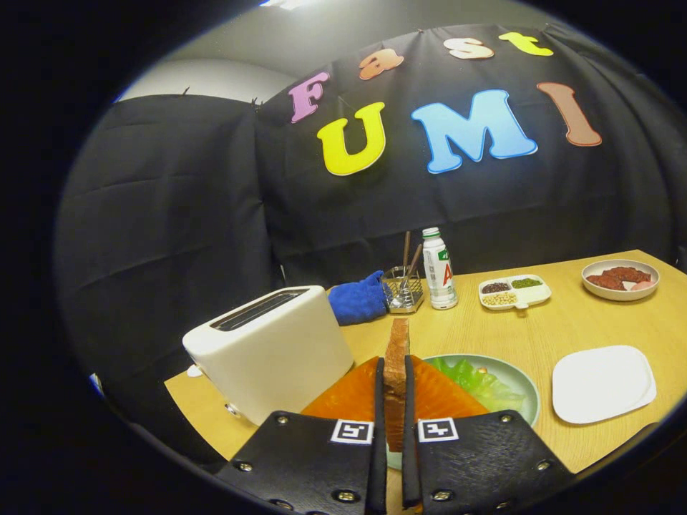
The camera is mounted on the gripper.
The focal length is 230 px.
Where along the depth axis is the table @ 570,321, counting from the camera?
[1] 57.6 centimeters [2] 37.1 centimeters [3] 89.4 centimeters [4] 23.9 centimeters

4

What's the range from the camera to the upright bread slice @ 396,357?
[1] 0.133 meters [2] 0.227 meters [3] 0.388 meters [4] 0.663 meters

1

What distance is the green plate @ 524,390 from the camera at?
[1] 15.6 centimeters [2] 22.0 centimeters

1

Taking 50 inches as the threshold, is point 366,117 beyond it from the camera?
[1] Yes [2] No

2

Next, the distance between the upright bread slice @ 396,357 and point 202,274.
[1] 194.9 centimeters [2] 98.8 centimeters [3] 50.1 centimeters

2

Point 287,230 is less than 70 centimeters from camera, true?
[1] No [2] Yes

1

